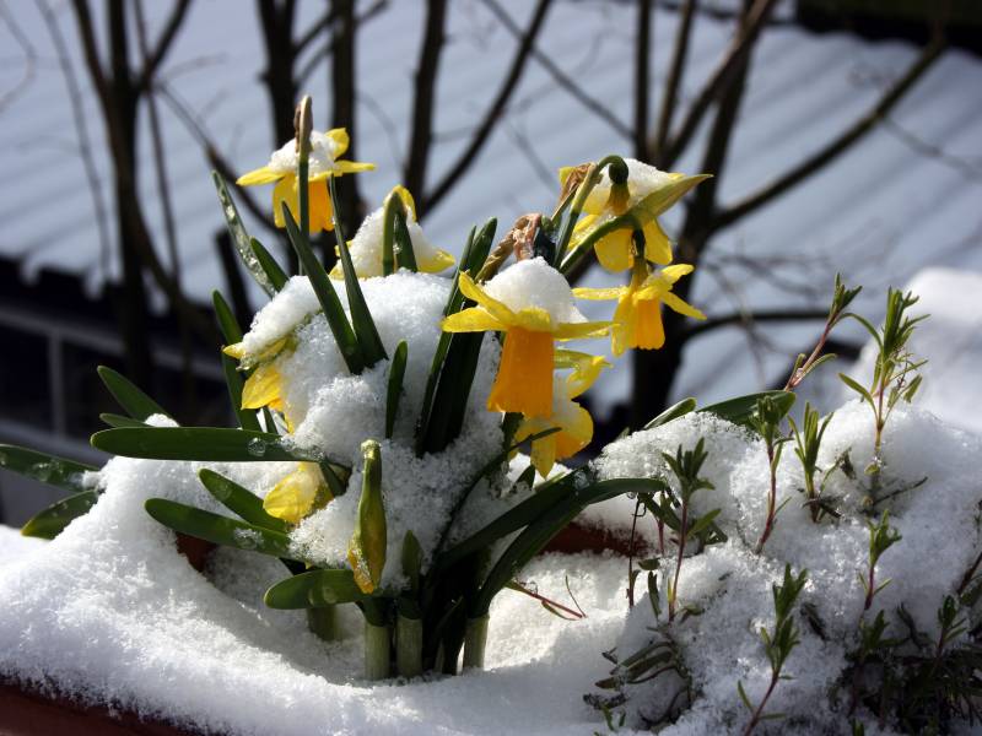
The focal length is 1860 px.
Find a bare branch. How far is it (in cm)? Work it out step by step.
Location: (835, 144)
Edge pixels: (715, 227), (943, 48)
Apparent size = √((943 − 715)² + (227 − 48)²) = 290 px
Real size ≈ 21.2 cm
Depth = focal length × real size / apparent size = 1860 × 21.2 / 290 = 136.0 cm
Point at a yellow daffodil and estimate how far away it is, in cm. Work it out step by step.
Location: (524, 330)
Edge pixels: (519, 261), (529, 416)
Apparent size = √((529 − 519)² + (416 − 261)²) = 155 px
Real size ≈ 4.3 cm
Depth = focal length × real size / apparent size = 1860 × 4.3 / 155 = 51.6 cm
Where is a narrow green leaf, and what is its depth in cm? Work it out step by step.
Location: (195, 444)
Edge pixels: (92, 439), (335, 464)
Apparent size = √((335 − 92)² + (464 − 439)²) = 244 px
Real size ≈ 7.1 cm
Depth = focal length × real size / apparent size = 1860 × 7.1 / 244 = 54.1 cm
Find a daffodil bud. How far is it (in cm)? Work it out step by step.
Location: (370, 524)
Edge pixels: (366, 591), (372, 439)
Apparent size = √((372 − 366)² + (591 − 439)²) = 152 px
Real size ≈ 4.2 cm
Depth = focal length × real size / apparent size = 1860 × 4.2 / 152 = 51.4 cm
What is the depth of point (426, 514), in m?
0.548
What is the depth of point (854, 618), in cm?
52.2
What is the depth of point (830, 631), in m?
0.523
